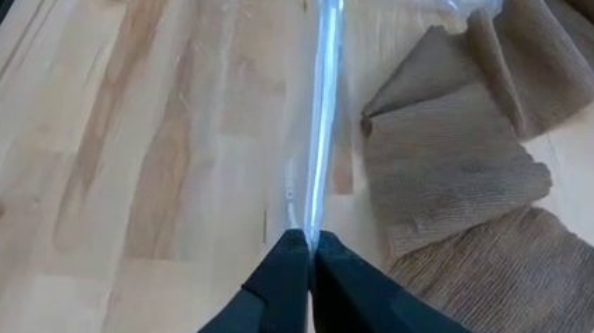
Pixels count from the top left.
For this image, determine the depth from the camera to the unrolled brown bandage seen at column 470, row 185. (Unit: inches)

10.6

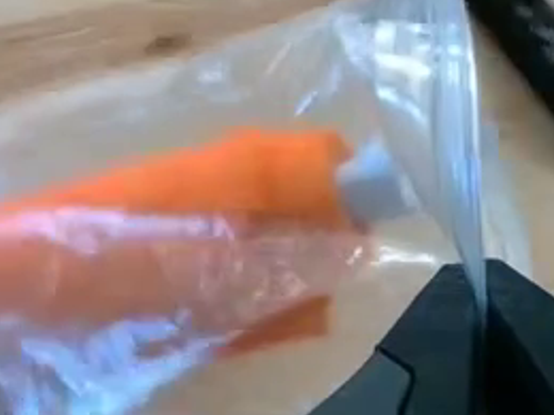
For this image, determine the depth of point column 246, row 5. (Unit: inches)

12.5

